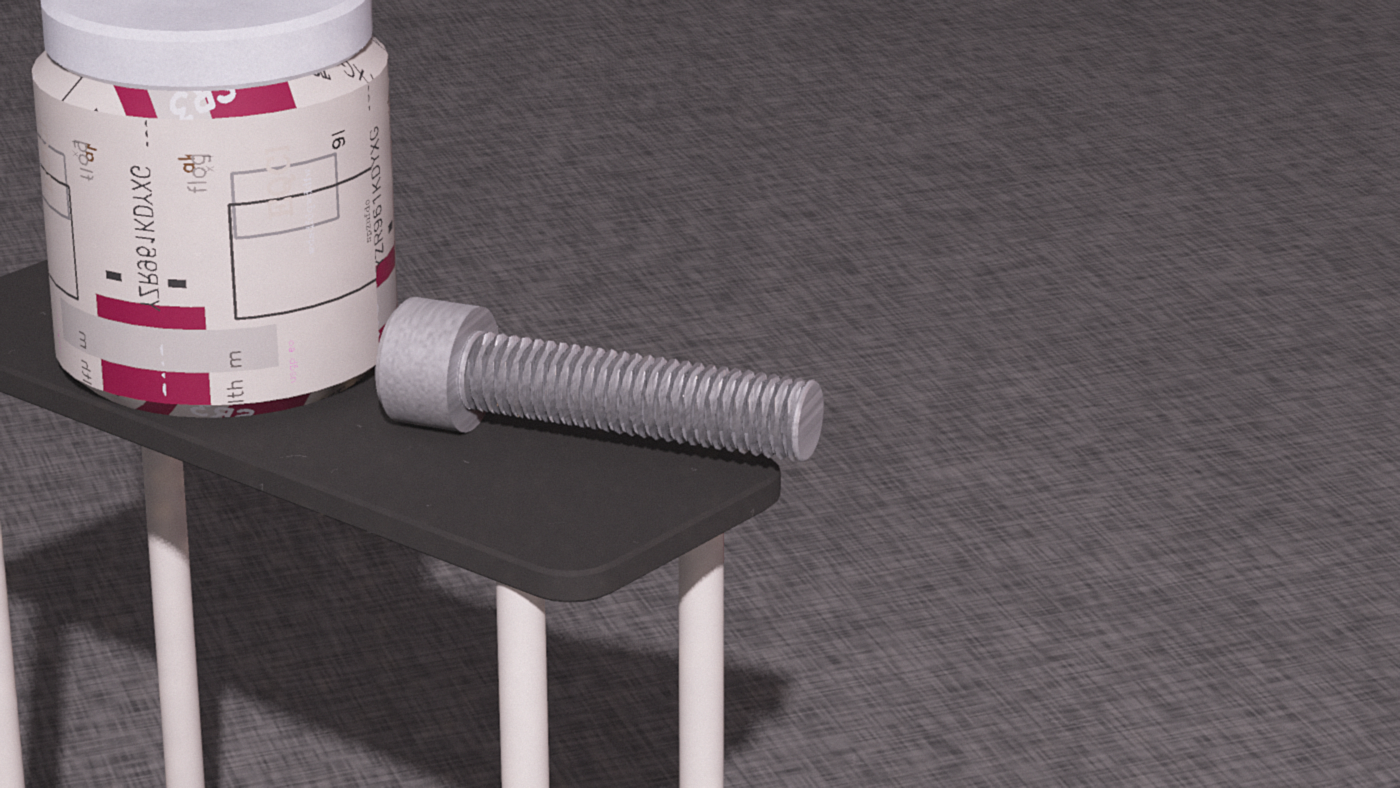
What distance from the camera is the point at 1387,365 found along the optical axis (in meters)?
1.465

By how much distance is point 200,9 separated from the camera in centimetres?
83.0

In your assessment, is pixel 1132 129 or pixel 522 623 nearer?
pixel 522 623

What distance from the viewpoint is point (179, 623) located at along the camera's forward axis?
3.248 feet

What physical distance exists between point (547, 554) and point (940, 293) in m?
0.775

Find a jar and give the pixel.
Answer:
(216, 199)

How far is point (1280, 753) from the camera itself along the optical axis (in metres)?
1.160

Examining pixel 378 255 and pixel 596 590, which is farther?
pixel 378 255

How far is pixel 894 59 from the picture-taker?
72.85 inches

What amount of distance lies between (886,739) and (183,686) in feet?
0.901

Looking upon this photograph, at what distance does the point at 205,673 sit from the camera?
1213 mm

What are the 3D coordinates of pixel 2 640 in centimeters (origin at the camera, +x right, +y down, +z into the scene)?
(-18.9, 6.7, 93.6)

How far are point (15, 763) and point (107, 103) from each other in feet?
0.722

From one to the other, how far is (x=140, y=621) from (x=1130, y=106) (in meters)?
0.715

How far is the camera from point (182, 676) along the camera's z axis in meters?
0.997

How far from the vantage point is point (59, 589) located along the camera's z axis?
127.4cm

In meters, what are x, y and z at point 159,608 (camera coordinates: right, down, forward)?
(-0.155, 0.061, 0.988)

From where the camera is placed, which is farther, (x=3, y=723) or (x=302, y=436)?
(x=3, y=723)
